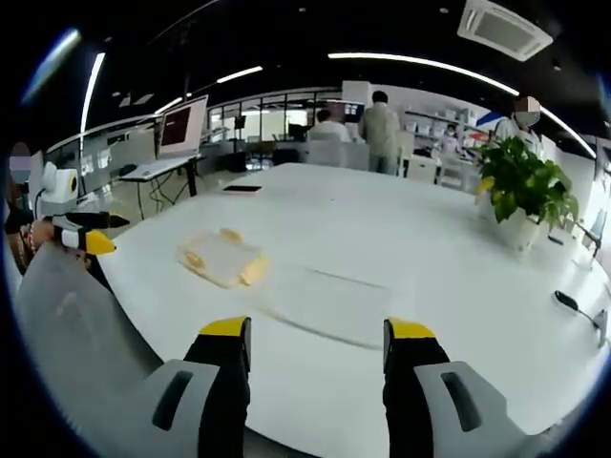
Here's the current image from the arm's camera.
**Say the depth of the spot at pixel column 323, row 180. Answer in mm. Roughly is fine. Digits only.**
869

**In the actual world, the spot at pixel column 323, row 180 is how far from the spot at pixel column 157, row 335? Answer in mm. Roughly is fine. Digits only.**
817

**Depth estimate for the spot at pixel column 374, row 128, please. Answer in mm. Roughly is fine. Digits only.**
2190

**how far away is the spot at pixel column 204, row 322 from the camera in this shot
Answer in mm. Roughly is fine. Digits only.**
216

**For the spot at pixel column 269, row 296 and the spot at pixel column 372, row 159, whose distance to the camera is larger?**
spot at pixel column 372, row 159

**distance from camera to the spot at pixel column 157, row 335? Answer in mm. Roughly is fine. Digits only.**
179

